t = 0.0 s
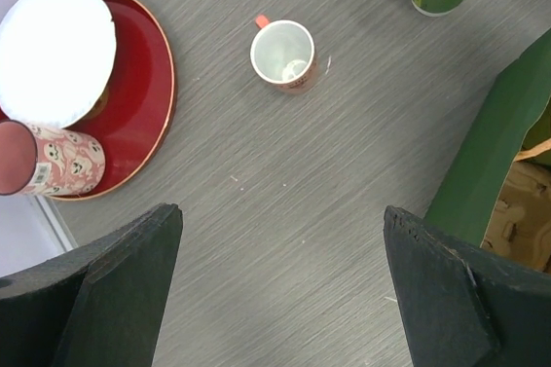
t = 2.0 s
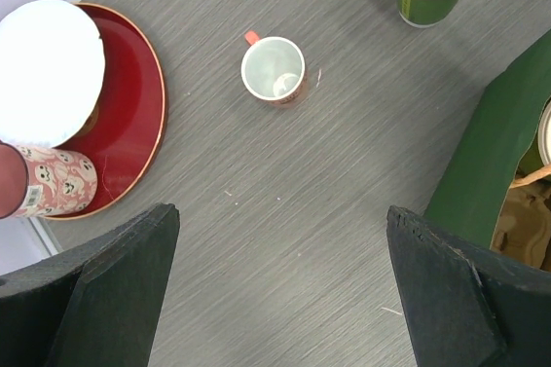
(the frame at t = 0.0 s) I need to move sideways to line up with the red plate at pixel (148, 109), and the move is 7.4 inches left.
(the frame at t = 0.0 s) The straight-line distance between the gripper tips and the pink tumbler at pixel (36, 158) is 15.1 inches.
